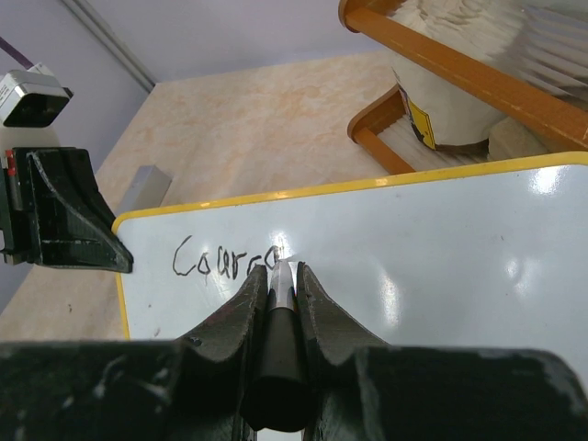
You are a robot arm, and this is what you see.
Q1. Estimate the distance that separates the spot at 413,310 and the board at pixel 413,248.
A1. Roughly 35 mm in a straight line.

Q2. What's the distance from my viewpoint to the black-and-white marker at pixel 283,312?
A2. 107 mm, roughly.

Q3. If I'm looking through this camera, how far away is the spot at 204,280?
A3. It's 271 mm away.

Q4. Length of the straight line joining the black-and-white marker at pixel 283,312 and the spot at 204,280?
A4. ~178 mm

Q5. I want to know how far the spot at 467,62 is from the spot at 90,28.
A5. Roughly 800 mm in a straight line.

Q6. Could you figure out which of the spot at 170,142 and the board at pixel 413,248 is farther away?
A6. The spot at 170,142 sits farther back.

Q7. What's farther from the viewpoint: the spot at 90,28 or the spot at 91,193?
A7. Probably the spot at 90,28.

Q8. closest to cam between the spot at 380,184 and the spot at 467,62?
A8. It's the spot at 380,184.

